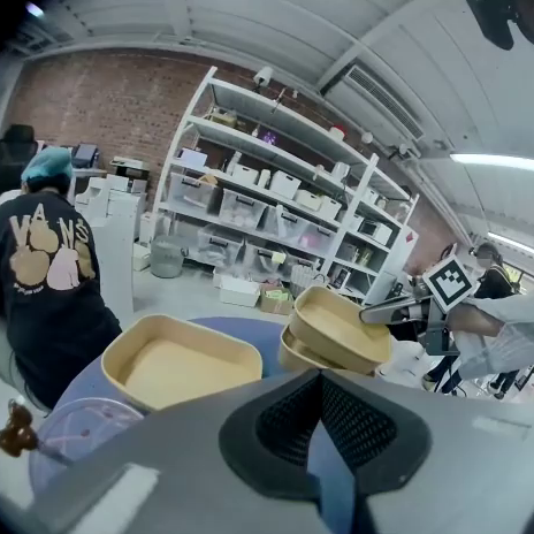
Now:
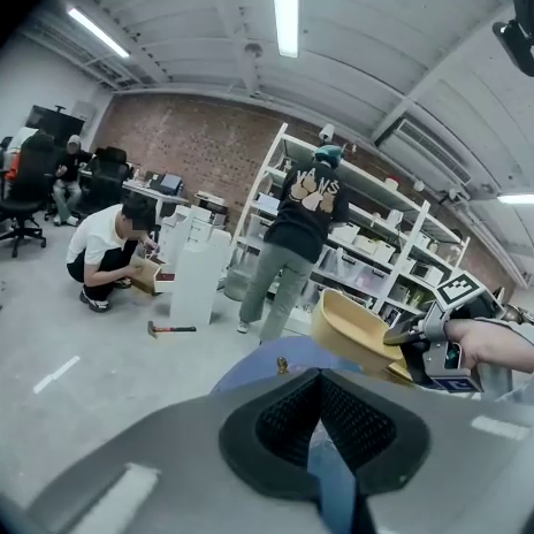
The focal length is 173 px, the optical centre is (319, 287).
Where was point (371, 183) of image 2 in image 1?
[314, 132]
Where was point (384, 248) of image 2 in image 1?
[330, 204]
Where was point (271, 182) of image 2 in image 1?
[197, 135]
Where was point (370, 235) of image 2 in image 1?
[313, 190]
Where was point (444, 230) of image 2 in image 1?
[393, 186]
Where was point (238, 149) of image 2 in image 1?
[161, 102]
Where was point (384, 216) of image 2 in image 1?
[329, 169]
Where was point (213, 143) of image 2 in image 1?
[133, 99]
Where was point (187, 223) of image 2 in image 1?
[102, 197]
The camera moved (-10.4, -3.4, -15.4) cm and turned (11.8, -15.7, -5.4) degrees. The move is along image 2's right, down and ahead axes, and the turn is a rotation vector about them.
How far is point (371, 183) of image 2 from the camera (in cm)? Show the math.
In image 1: (314, 132)
Lens distortion: too large to triangulate
Depth ≈ 185.4 cm
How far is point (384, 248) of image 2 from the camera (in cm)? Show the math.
In image 1: (330, 204)
Lens distortion: small
With the camera's turn undone = (330, 204) rotated by (-11.8, 15.7, 5.4) degrees = (383, 245)
Disparity in y = 245 - 248 = -3 px, too small to triangulate
Depth ≈ 205.5 cm
